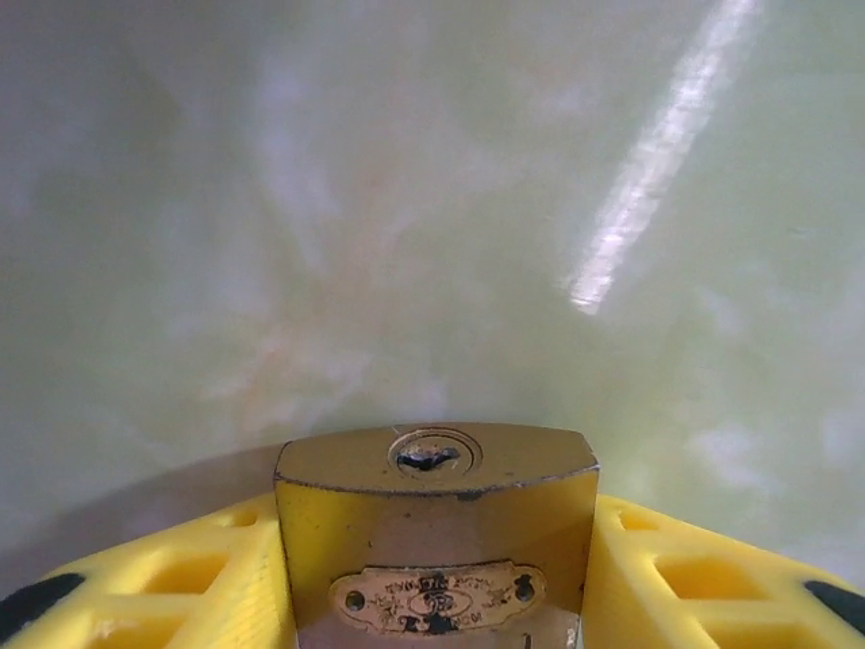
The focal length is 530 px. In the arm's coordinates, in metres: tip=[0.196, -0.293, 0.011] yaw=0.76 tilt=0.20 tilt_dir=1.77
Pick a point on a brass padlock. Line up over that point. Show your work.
Brass padlock: pixel (435, 540)
Spot straight below the gripper: (438, 490)
Error right in the image ≈ -0.002 m
Error up in the image ≈ 0.008 m, after correcting for the viewing angle (in raw pixels, the point is below the landing spot)
Image right, in the arm's axes = (cos(yaw), sin(yaw)) = (cos(0.76), sin(0.76)) = (0.725, 0.689)
Image up, in the arm's axes = (-sin(yaw), cos(yaw)) = (-0.689, 0.725)
Move = error right × image right + error up × image up = -0.002 × (0.725, 0.689) + 0.008 × (-0.689, 0.725) = (-0.007, 0.004) m
Goal = tip + move = (0.196, -0.293) + (-0.007, 0.004) = (0.189, -0.289) m
Distance to move = √((-0.007)² + 0.004²) = 0.008 m
Lined up already (within 0.02 m)? 0.008 < 0.02, so yes
